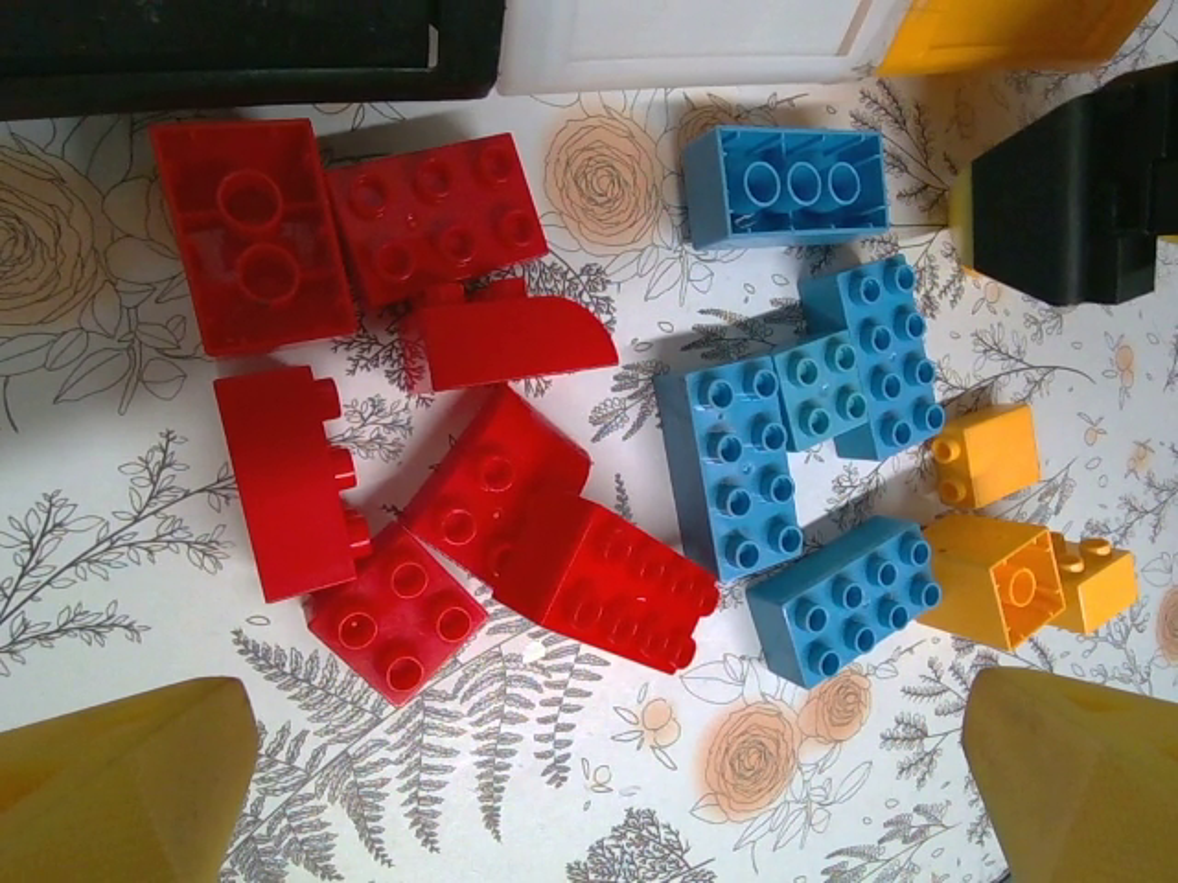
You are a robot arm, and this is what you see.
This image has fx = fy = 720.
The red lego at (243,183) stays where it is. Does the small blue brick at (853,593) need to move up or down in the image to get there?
up
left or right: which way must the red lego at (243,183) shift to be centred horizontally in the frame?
right
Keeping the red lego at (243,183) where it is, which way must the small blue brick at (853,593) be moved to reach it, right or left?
left
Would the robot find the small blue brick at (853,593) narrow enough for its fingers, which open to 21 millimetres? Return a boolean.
false
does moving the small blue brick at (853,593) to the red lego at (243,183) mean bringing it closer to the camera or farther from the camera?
closer
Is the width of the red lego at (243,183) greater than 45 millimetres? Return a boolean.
false
